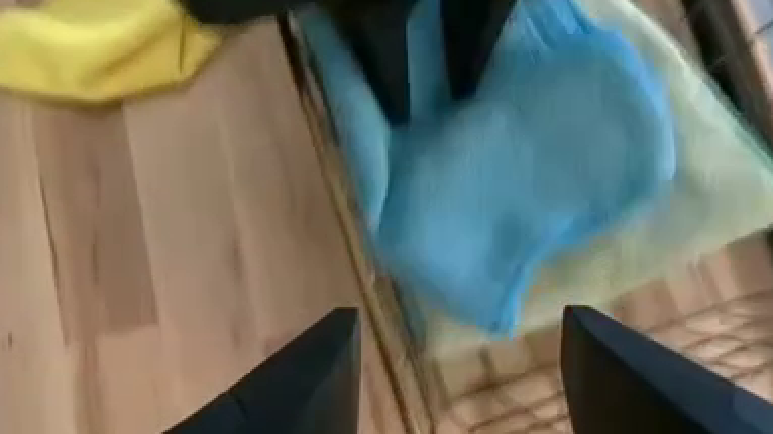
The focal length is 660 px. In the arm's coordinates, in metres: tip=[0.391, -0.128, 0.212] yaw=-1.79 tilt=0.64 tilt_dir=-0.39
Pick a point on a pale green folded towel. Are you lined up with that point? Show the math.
Pale green folded towel: at (699, 190)
Going straight down, the gripper lands at: (375, 379)
Error right in the image ≈ 0.139 m
Error up in the image ≈ 0.080 m
Image right, in the arm's axes = (cos(yaw), sin(yaw)) = (cos(-1.79), sin(-1.79)) = (-0.217, -0.976)
Image up, in the arm's axes = (-sin(yaw), cos(yaw)) = (0.976, -0.217)
Move = error right × image right + error up × image up = 0.139 × (-0.217, -0.976) + 0.080 × (0.976, -0.217) = (0.048, -0.153) m
Goal = tip + move = (0.391, -0.128) + (0.048, -0.153) = (0.439, -0.281) m
Length of the move = √(0.048² + (-0.153)²) = 0.160 m
Lined up (within 0.02 m)? 0.160 ≥ 0.02, so no
